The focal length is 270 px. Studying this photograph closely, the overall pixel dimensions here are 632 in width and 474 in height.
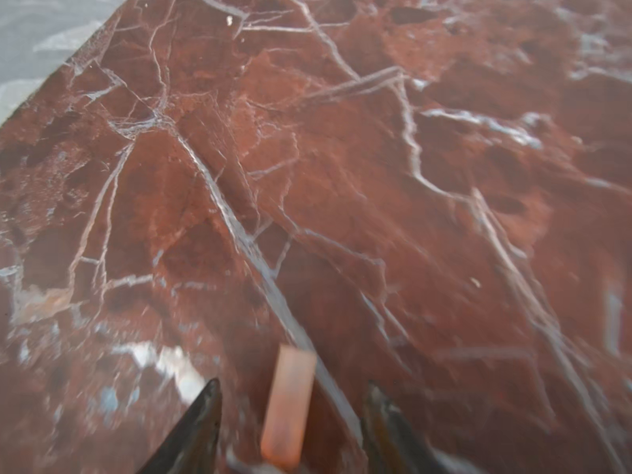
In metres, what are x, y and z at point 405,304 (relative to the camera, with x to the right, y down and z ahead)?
(0.038, 0.028, 0.122)

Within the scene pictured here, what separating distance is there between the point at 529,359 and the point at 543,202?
0.216 feet

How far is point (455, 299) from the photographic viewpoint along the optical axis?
4.78 inches

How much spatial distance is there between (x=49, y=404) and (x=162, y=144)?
139mm

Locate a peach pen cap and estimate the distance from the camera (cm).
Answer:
(288, 406), 10.4 cm

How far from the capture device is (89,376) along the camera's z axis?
117mm

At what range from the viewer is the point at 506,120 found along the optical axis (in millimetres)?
148

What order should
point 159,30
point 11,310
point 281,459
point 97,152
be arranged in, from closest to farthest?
point 281,459, point 11,310, point 97,152, point 159,30

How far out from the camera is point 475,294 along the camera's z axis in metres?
0.122

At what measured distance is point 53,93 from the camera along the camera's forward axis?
0.177 metres

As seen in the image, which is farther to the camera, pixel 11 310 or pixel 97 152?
pixel 97 152

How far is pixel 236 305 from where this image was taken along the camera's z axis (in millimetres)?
124

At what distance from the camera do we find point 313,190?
141 millimetres

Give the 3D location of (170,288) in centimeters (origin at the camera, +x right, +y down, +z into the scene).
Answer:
(-7.5, 2.5, 12.8)

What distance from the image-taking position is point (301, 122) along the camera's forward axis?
0.508 feet

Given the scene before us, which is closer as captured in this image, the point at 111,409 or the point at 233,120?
the point at 111,409

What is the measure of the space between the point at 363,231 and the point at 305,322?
4.9 centimetres

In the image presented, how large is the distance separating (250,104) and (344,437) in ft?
0.552
